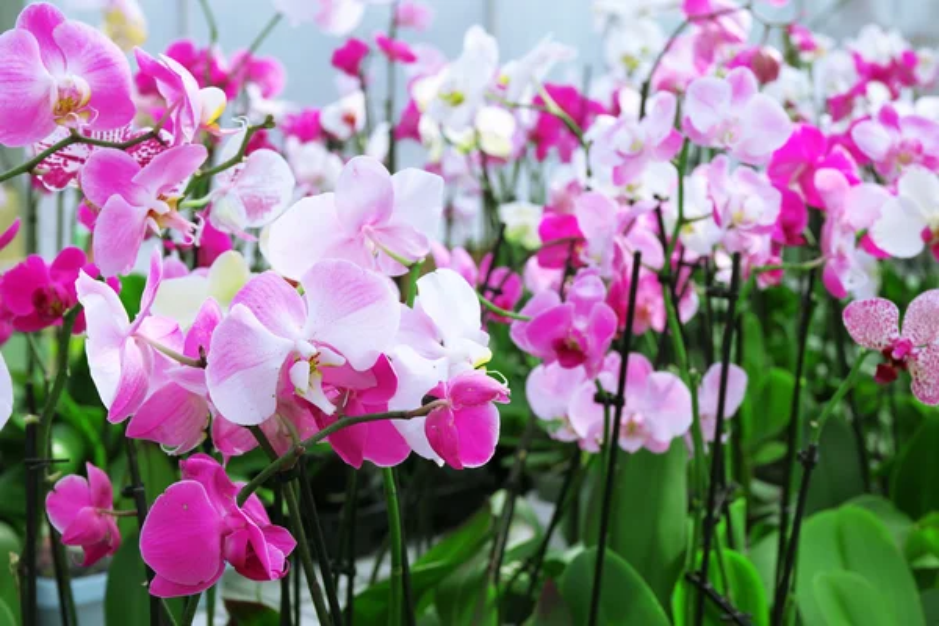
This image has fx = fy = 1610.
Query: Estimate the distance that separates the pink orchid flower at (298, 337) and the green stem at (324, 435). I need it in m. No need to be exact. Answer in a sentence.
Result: A straight line from the pink orchid flower at (298, 337) to the green stem at (324, 435) would be 0.05 m long.
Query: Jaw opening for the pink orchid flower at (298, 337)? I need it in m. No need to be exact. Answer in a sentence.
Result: The breadth of the pink orchid flower at (298, 337) is about 0.09 m.
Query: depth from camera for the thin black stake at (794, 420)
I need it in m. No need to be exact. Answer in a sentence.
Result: The distance from the camera to the thin black stake at (794, 420) is 1.25 m.
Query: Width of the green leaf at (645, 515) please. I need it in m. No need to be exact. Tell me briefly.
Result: Edge to edge, the green leaf at (645, 515) spans 0.09 m.
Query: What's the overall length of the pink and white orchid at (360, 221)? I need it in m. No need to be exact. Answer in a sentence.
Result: Taking its longest dimension, the pink and white orchid at (360, 221) measures about 0.09 m.
